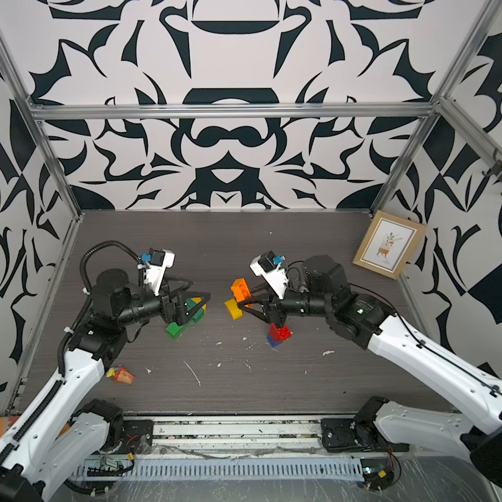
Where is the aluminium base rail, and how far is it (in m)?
(124, 438), 0.746 m
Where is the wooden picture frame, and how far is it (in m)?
(388, 242), 1.018 m
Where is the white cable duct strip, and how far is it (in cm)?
(246, 469), 72.0 cm
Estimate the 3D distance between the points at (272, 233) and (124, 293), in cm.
71.6
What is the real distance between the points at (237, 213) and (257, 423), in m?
0.726
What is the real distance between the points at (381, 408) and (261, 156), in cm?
79.5
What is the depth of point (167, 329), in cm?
90.0
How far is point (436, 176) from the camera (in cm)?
94.5
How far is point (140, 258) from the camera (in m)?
0.626
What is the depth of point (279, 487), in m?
0.696
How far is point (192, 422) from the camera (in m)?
0.787
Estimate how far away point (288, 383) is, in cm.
83.7
